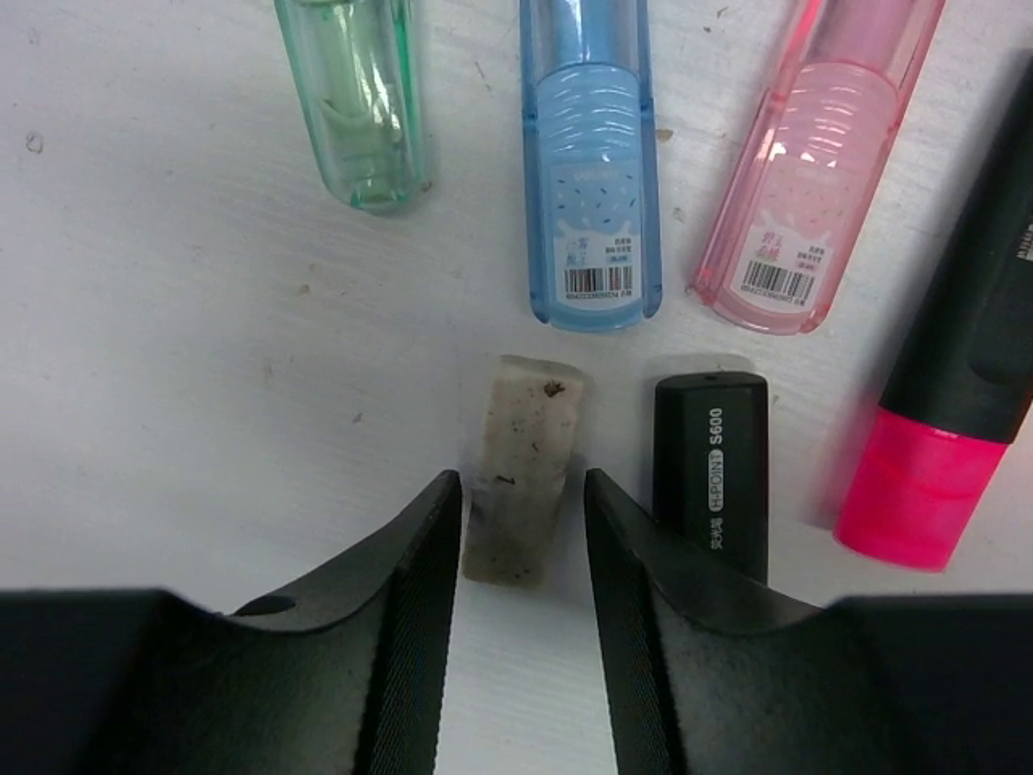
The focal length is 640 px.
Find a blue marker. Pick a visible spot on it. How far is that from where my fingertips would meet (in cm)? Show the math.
Where the fingertips would meet: at (523, 474), depth ≈ 14.9 cm
Blue marker: at (589, 128), depth ≈ 11.7 cm
Ahead = object depth − fingertip depth = 11.7 − 14.9 = -3.2 cm
Right of the fingertips ≈ 1.3 cm
Down from the fingertips ≈ -6.7 cm
Distance = √(ahead² + right² + down²) = √((-3.2)² + 1.3² + (-6.7)²) = 7.5 cm
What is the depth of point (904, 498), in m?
0.134
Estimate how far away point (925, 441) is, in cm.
12.9
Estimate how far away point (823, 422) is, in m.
0.144
